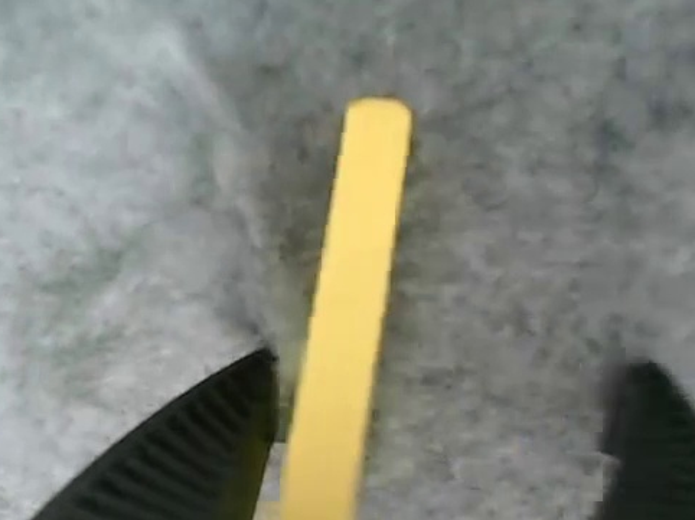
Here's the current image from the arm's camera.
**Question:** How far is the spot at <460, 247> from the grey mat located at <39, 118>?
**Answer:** 0.066 meters

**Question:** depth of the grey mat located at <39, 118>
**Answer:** 0.094 meters

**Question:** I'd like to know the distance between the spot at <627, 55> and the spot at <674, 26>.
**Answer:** 0.006 meters

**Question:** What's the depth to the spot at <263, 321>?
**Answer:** 0.113 meters

